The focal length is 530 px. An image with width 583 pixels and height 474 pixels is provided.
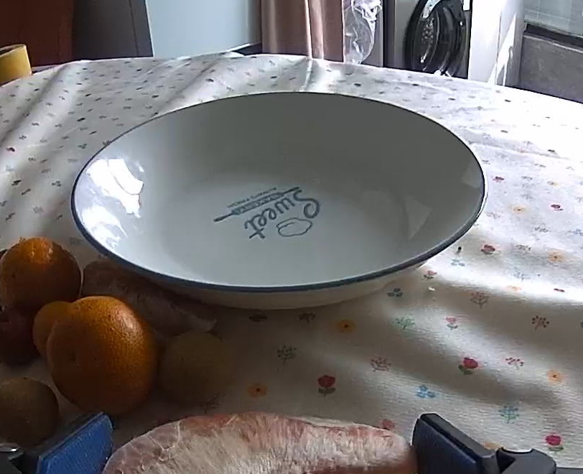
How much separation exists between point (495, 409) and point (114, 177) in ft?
0.73

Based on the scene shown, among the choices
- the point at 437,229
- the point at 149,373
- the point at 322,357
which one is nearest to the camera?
the point at 149,373

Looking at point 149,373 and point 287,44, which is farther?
point 287,44

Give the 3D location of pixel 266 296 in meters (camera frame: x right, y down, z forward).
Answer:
(-0.009, 0.021, 0.190)

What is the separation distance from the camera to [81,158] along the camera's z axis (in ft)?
1.23

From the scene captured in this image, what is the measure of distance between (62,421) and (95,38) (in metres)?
1.16

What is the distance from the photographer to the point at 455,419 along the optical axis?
0.18 meters

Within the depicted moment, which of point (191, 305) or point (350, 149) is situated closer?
point (191, 305)

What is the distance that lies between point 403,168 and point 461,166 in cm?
4.0

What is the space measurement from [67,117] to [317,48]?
1.00 metres

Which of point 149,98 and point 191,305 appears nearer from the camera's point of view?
point 191,305

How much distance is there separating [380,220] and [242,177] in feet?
0.30

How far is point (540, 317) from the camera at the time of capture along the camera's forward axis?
0.21 metres

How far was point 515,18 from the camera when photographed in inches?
93.05

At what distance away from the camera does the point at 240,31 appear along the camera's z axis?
123.7cm

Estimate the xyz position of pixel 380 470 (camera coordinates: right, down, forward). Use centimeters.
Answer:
(2.3, 5.6, 12.1)

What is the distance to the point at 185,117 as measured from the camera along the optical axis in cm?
33.6

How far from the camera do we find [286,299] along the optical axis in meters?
0.19

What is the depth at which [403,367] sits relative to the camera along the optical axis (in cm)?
20.1

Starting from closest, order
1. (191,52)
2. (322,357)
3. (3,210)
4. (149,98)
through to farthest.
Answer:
1. (322,357)
2. (3,210)
3. (149,98)
4. (191,52)

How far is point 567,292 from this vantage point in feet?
0.75

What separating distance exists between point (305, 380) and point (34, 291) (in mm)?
121

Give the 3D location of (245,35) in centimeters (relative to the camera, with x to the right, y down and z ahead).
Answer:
(-10.7, -49.9, 125.5)
